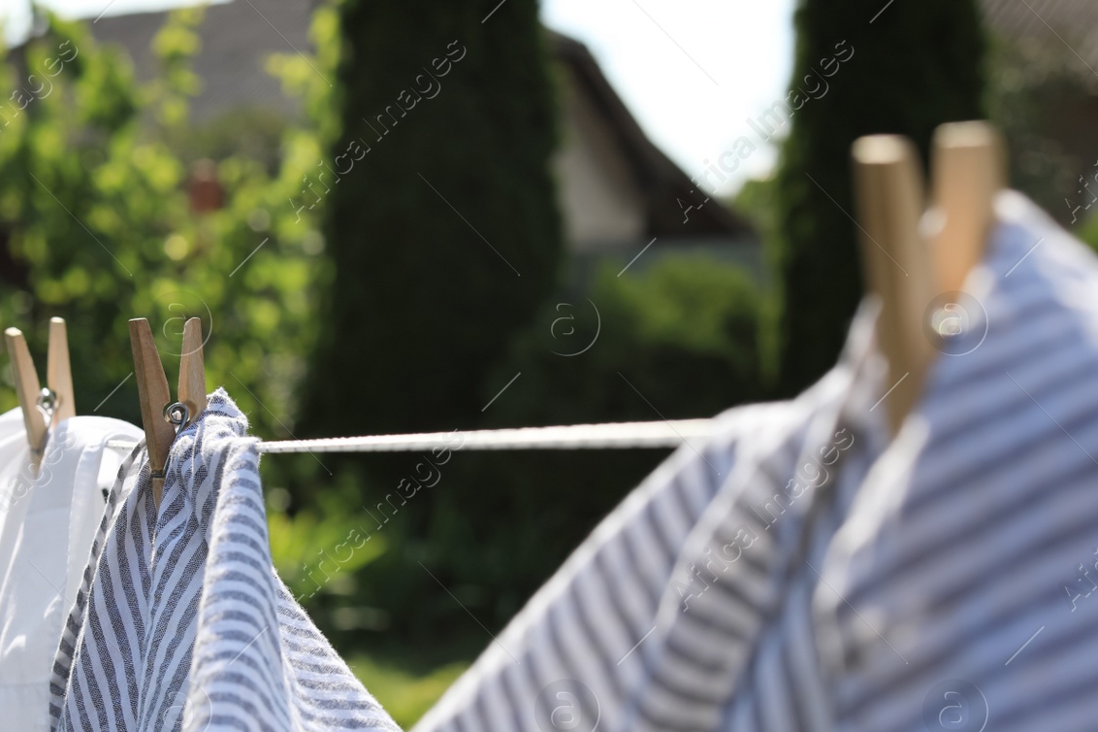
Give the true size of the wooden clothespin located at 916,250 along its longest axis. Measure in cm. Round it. 7
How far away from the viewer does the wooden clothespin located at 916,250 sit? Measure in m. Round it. 0.48
